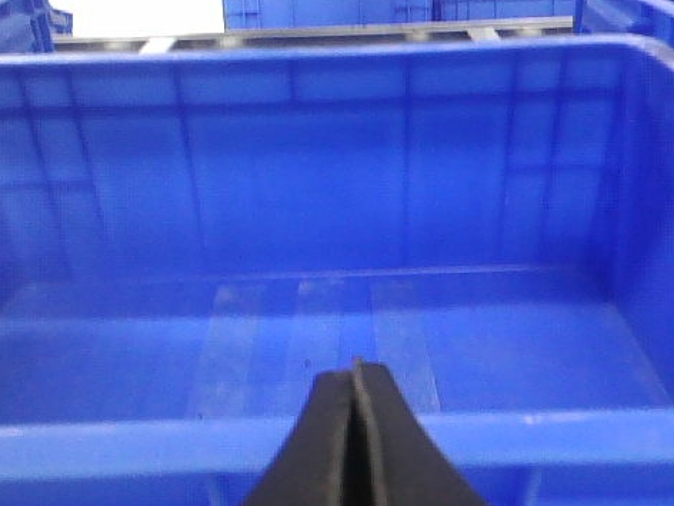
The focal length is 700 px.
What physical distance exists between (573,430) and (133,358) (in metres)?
0.329

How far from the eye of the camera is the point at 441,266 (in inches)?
19.23

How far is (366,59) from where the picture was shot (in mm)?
412

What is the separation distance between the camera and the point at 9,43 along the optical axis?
0.610m

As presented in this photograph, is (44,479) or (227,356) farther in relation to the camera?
(227,356)

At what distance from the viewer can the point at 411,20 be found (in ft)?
4.789

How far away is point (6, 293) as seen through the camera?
47.3 cm

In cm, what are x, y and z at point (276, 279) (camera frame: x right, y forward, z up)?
(-4.2, 48.9, -1.8)

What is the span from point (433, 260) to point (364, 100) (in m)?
0.126

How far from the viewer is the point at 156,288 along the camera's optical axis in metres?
0.487

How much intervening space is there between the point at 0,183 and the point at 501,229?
0.328 meters

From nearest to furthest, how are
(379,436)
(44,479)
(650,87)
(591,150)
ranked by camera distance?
(379,436), (44,479), (650,87), (591,150)

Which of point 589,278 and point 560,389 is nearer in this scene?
point 560,389

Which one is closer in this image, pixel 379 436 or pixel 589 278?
pixel 379 436

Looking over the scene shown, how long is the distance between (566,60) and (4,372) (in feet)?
1.240

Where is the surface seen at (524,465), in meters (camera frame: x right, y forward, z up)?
(0.039, 0.149, -0.044)

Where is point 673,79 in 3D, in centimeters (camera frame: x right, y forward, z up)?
(17.5, 36.6, 9.1)

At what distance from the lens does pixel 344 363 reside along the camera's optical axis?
41.7 cm

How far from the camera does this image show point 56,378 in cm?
41.6

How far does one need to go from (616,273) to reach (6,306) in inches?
15.64

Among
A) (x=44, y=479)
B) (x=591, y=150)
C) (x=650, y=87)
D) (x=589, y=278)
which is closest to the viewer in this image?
(x=44, y=479)

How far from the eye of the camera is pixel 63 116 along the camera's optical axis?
0.431m

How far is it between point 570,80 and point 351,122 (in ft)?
0.438
